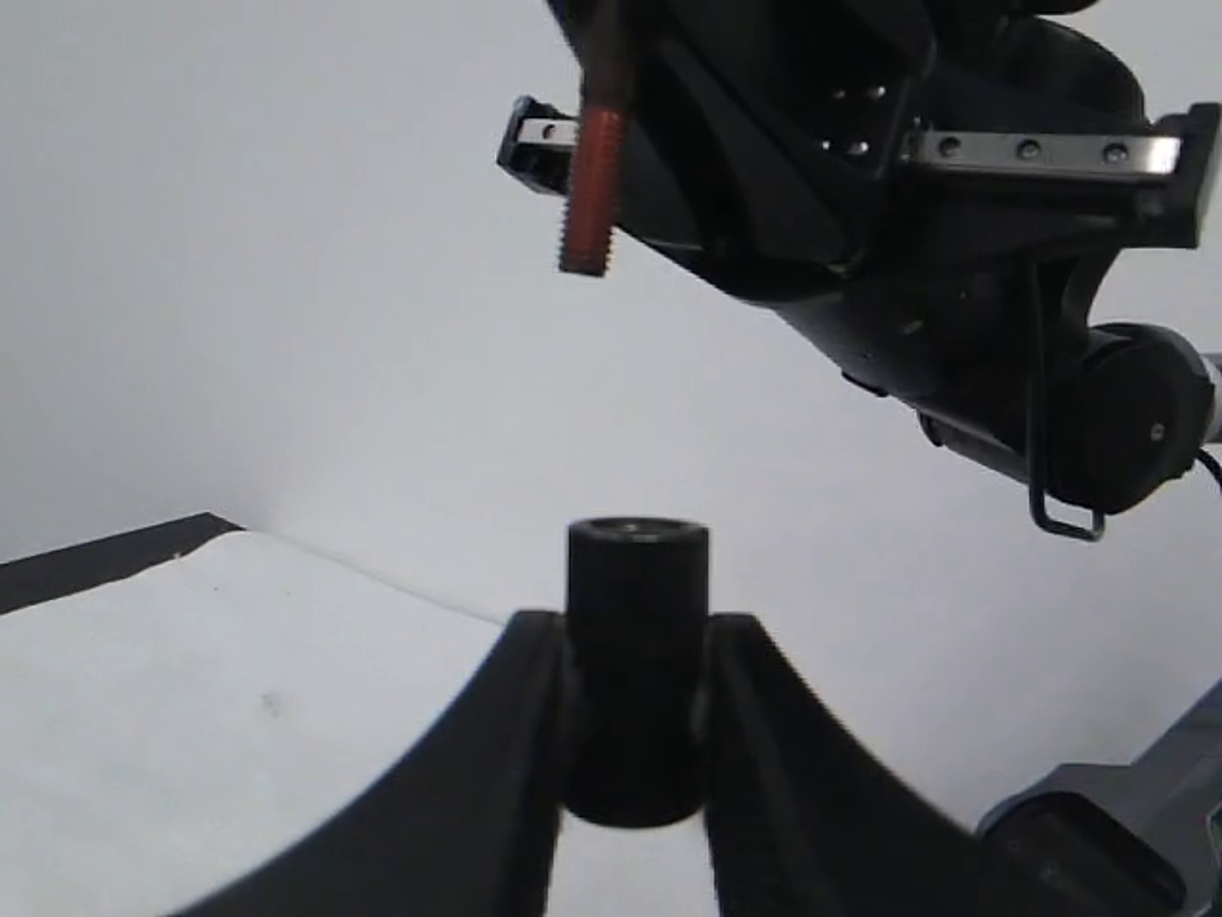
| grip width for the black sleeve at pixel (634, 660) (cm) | 1.4 |
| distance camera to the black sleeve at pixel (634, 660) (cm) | 10.6 |
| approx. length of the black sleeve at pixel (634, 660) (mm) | 34 |
